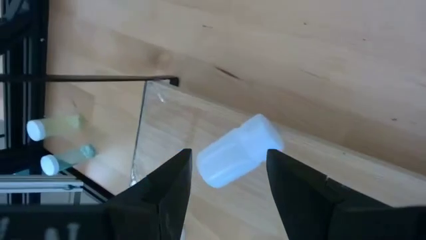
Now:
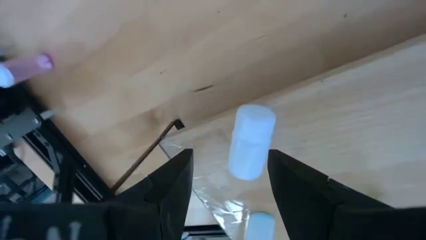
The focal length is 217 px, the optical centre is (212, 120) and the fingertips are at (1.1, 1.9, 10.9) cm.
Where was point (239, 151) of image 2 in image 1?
[225, 151]
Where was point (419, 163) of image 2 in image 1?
out of view
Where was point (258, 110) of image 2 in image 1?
[274, 131]
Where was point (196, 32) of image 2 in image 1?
[269, 22]
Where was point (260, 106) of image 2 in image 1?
[276, 129]
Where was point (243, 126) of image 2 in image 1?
[250, 132]
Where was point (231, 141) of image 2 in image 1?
[222, 136]
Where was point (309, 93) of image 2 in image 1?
[325, 153]
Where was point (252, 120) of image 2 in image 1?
[263, 134]
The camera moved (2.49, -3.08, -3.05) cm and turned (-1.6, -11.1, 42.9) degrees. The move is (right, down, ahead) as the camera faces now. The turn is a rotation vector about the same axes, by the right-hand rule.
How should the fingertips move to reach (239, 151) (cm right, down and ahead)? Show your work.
Same point in image 1: (225, 151)
Lens distortion: small
Without the rotation = (225, 151) rotated by (1.6, 11.1, -42.9) degrees = (281, 113)
Parallax in x = 281 - 239 = 42 px
Pixels from centre = 281 - 212 = 69 px
Depth = (focal length * move right - pixels from centre * move ahead) / parallax = (217 * 2.49 - 69 * (-3.05)) / 42 = (540.33 - (-210.45)) / 42 = 750.78 / 42 = 17.9 cm
Right of the camera = (x - centre x) * depth / focal length = (239 - 212) * 17.9 / 217 = 2.2 cm
Down from the camera = (y - centre y) * depth / focal length = (151 - 120) * 17.9 / 217 = 2.6 cm
From the fingertips = (right, down, depth) - fingertips = (2.2, 2.6, 17.9) - (1.1, 1.9, 10.9) = (1.1, 0.7, 7.0) cm
Between the fingers? no
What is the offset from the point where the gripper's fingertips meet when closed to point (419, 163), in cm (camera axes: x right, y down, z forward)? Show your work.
Same point in image 1: out of view, so can't triangulate
Depth ≈ 16.9 cm
Right of the camera ≈ 16.4 cm
Down from the camera ≈ 3.4 cm
From the fingertips = (right, down, depth) - fingertips = (16.4, 3.4, 16.9) - (1.1, 1.9, 10.9) = (15.3, 1.5, 6.0) cm
Between the fingers? no
